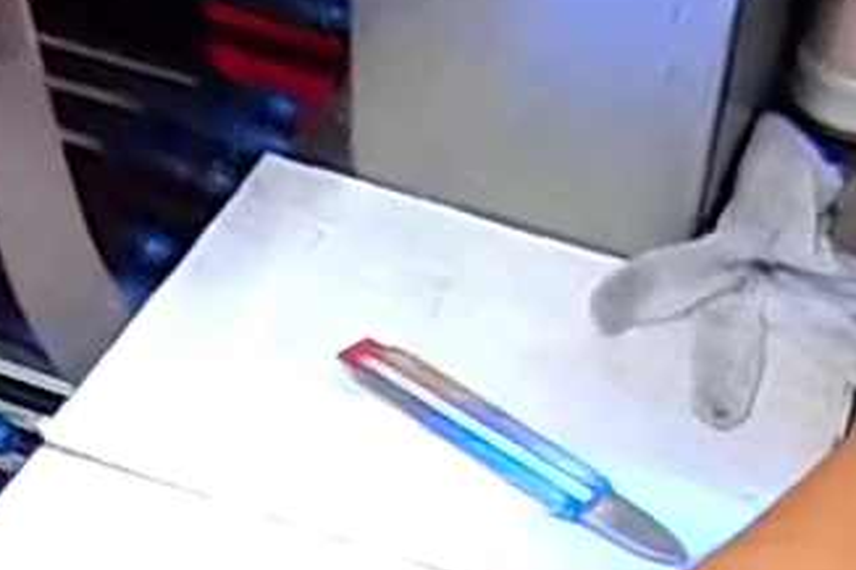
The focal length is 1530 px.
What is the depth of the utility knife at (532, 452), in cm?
61.0
